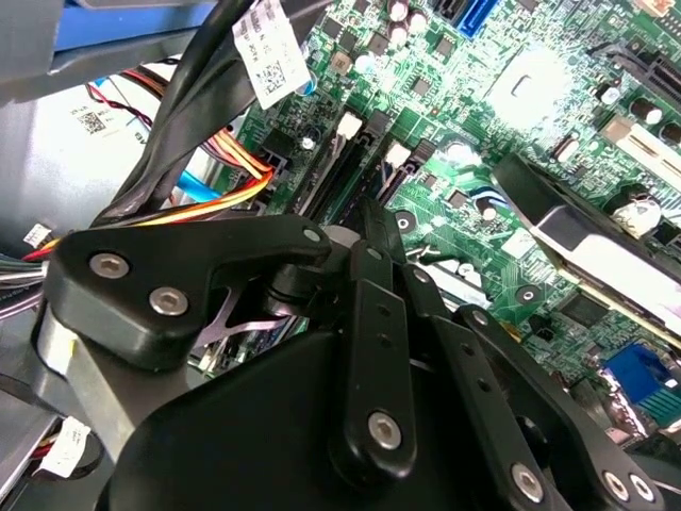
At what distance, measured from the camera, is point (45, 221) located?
8.63 inches

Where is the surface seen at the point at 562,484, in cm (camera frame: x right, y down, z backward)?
(4.6, 4.8, -8.6)

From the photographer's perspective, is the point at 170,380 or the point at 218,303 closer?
the point at 170,380

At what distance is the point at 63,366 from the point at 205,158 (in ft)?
0.393

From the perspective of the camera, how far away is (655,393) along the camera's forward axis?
0.659 feet

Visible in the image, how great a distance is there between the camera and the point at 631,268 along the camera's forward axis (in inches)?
4.56

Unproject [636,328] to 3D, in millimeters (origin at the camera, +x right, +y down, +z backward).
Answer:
(154, 39, -215)

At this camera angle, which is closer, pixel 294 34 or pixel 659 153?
pixel 294 34

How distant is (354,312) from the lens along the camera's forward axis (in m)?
0.090

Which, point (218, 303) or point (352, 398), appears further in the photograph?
point (218, 303)

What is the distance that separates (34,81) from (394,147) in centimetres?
11.0

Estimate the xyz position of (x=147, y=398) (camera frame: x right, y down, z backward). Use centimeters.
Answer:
(-3.2, 2.4, -6.9)

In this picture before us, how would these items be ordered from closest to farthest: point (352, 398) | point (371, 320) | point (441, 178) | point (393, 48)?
1. point (352, 398)
2. point (371, 320)
3. point (393, 48)
4. point (441, 178)

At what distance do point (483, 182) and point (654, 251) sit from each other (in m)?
0.079

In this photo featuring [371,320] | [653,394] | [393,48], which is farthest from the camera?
[653,394]

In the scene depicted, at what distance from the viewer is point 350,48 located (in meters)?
0.152

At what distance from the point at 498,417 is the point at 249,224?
72mm

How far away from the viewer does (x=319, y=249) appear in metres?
0.114

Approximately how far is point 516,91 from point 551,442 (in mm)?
123

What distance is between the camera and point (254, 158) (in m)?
0.141

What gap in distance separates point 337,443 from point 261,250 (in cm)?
5.1

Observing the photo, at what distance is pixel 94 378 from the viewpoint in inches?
2.78

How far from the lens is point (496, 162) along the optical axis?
6.82 inches
